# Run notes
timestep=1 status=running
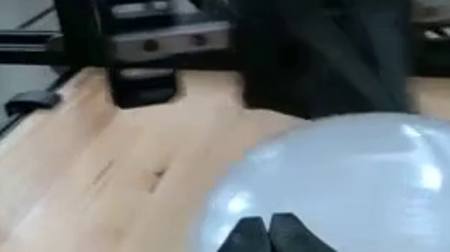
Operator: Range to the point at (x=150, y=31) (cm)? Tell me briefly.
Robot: The depth is 23.0 cm.
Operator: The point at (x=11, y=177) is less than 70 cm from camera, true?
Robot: yes
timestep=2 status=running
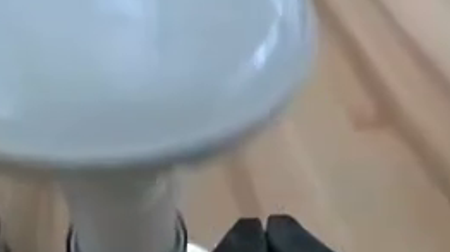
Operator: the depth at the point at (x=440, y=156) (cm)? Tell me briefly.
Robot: 33.3 cm from the camera.
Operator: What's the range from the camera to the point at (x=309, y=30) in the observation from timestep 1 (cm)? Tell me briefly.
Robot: Somewhere near 21.0 cm.
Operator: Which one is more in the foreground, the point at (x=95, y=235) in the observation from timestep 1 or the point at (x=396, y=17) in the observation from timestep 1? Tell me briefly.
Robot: The point at (x=396, y=17) in the observation from timestep 1, I think.
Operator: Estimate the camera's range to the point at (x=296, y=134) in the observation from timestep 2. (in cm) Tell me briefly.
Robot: It's 34.2 cm away.
